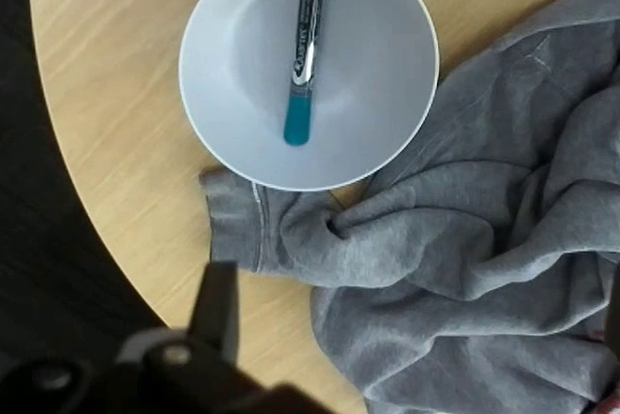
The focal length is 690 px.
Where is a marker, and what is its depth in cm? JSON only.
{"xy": [306, 52], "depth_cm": 48.5}
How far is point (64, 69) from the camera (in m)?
0.488
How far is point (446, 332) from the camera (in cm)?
57.2
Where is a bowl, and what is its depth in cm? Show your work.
Location: (381, 57)
Opposite edges: (178, 66), (439, 66)
Apparent size = 439 - 178 = 261 px
Physical size: about 17.1 cm
Depth = focal length * physical size / apparent size = 690 * 17.1 / 261 = 45.2 cm
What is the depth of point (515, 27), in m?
0.486
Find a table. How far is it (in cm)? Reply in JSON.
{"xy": [109, 9], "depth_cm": 47.1}
